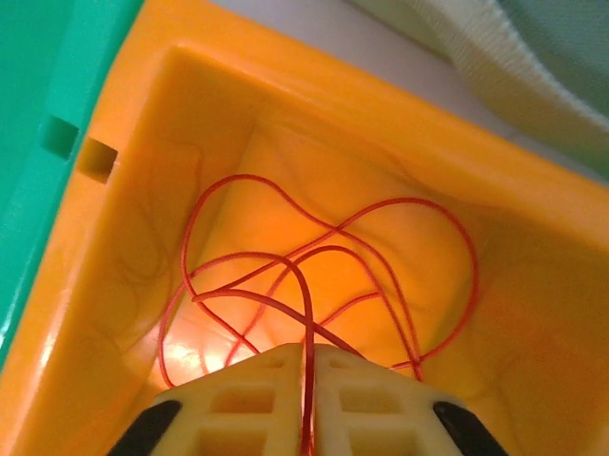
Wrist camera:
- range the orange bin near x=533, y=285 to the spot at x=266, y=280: 90 mm.
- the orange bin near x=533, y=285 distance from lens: 103 mm.
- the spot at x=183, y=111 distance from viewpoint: 79 mm.
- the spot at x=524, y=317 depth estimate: 101 mm.
